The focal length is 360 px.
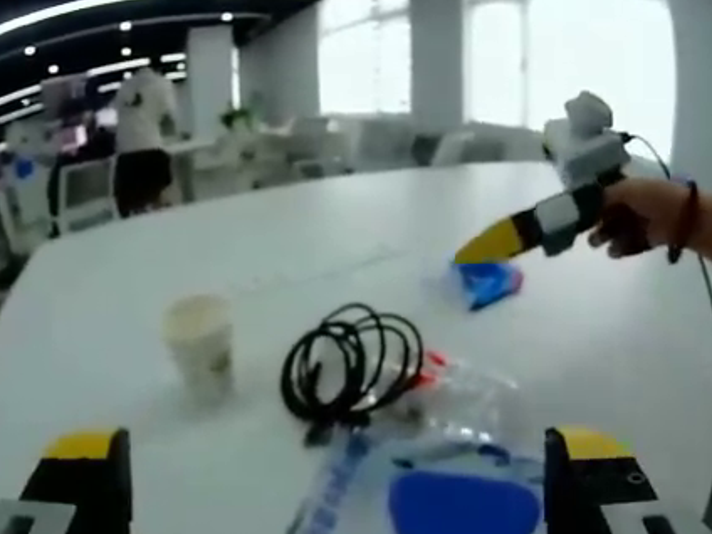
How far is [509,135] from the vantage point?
94.18 inches

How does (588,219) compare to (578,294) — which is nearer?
(588,219)

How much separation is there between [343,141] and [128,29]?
3937mm

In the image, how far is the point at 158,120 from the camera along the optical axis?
2149mm

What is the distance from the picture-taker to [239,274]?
20.83 inches

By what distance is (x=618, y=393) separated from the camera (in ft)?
0.932

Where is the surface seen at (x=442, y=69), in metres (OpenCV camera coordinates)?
(0.762, -1.696, 2.674)

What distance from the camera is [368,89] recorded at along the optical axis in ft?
11.640

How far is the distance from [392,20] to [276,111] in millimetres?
2888

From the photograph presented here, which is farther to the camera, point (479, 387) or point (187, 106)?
point (187, 106)

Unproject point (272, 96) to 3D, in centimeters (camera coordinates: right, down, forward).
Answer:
(-132.8, -282.6, 530.0)

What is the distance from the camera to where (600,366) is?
1.067ft

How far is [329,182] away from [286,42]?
476.9 centimetres

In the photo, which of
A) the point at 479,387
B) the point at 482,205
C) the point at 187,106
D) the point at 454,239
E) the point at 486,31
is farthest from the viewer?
the point at 187,106

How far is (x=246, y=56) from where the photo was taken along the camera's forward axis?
18.257 feet

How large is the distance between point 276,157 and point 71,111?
1.945 m

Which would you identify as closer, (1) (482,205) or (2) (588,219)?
(2) (588,219)

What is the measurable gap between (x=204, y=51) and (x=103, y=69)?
194.5 centimetres

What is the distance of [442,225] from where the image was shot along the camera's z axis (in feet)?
2.423

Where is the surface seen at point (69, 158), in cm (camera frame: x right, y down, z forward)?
(-172.2, -68.9, 157.7)

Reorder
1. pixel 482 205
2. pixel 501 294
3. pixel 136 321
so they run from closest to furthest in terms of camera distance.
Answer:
pixel 136 321 → pixel 501 294 → pixel 482 205

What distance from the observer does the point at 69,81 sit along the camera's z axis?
1895mm

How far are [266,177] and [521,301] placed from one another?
2766 mm
